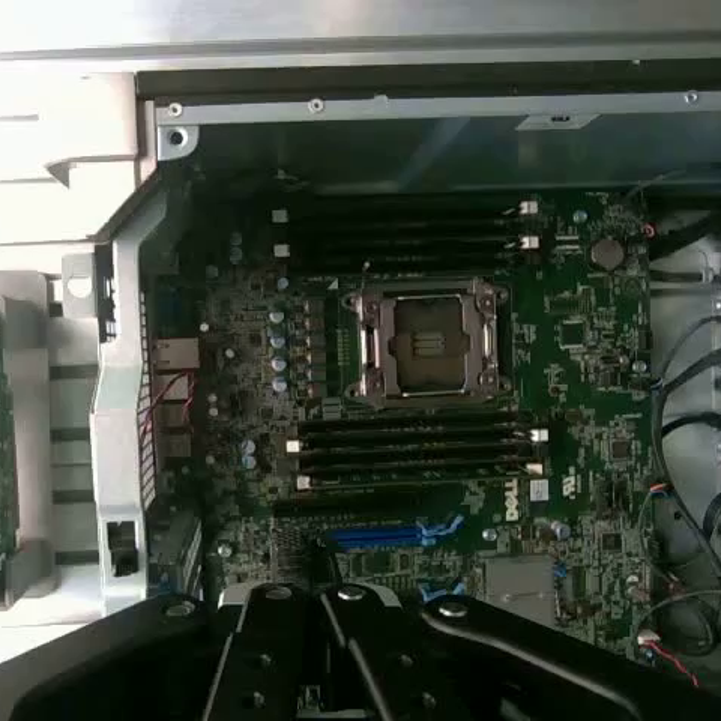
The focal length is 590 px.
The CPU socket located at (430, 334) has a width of 3 inches.
